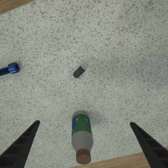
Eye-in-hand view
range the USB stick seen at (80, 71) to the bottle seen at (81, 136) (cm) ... 14.8
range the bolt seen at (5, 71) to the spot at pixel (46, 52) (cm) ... 10.4
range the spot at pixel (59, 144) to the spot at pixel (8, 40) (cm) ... 34.0
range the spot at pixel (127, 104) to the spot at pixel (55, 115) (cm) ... 20.5
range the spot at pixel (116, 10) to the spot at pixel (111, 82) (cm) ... 15.9
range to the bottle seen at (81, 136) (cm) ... 26.7
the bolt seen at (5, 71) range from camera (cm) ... 26.8
